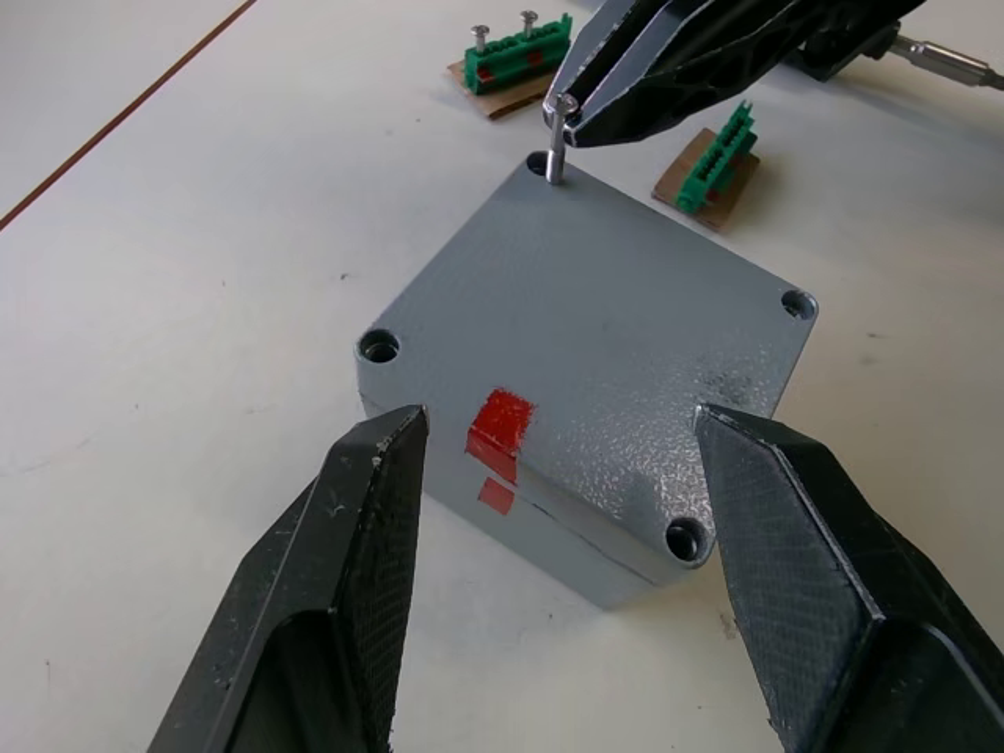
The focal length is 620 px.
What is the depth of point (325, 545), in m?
0.06
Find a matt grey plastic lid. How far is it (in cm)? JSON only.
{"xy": [612, 353], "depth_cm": 12.4}
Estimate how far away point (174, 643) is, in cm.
14.3
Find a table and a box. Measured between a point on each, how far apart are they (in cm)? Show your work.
Table: at (174, 283), depth: about 18.6 cm
Box: at (549, 526), depth: about 12.8 cm
Difference across the image: about 12.5 cm
Depth difference = 18.6 - 12.8 = 5.8 cm
Distance = sqrt(difference across the image^2 + depth difference^2) = sqrt(12.5^2 + 5.8^2) = 13.8 cm
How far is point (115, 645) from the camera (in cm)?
14.2
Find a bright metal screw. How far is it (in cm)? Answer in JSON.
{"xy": [557, 140], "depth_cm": 14.1}
